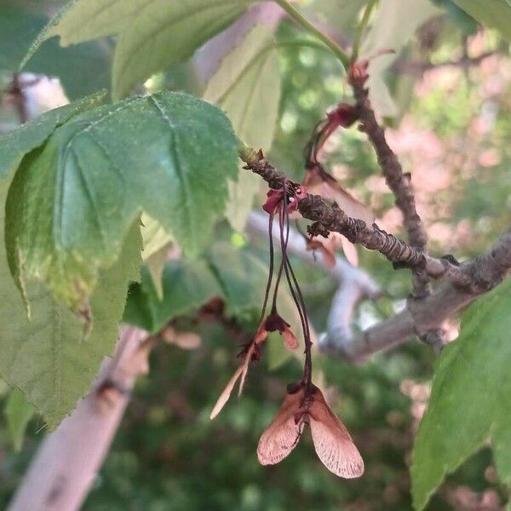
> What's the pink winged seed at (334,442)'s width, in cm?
0.9 centimeters.
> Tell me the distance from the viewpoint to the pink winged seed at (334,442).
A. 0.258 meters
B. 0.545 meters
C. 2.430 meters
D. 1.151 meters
A
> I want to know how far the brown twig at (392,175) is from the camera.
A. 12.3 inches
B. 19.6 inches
A
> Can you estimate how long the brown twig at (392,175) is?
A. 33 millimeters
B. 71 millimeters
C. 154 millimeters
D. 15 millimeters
B
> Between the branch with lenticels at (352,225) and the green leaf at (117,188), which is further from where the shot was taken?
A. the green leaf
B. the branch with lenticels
B
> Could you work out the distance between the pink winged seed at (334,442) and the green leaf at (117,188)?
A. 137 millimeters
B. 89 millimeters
B
